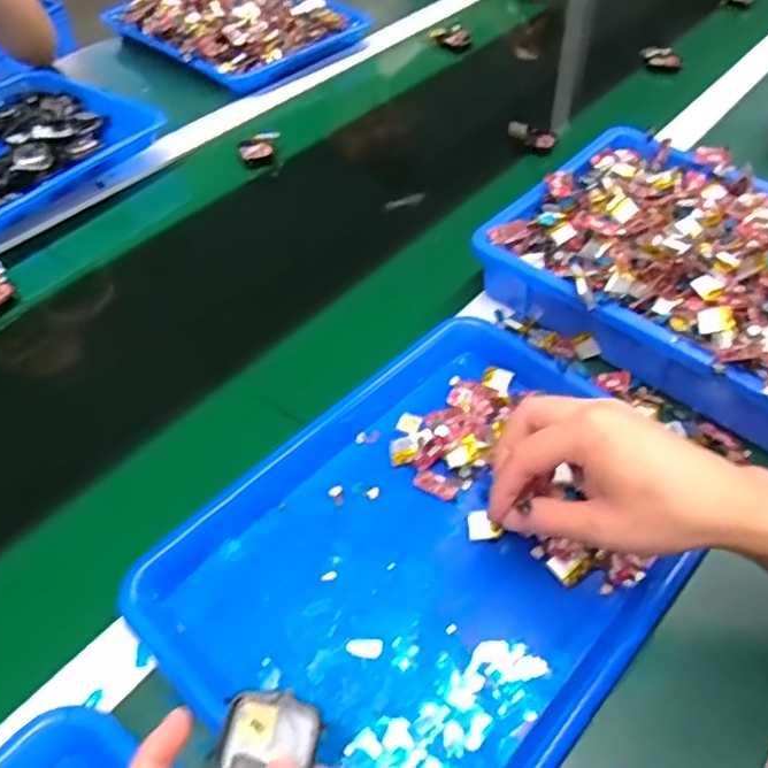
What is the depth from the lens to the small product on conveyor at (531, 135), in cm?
78.4
